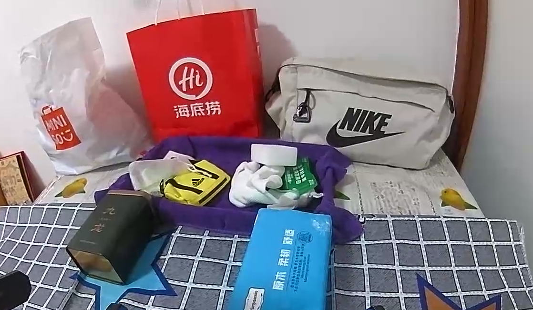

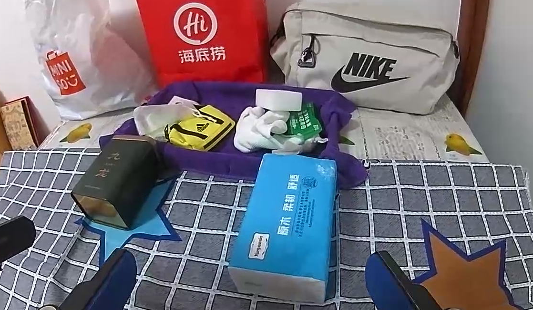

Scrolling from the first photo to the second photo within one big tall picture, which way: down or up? Down.
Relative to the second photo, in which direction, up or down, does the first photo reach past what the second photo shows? Up.
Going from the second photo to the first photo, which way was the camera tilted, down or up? Up.
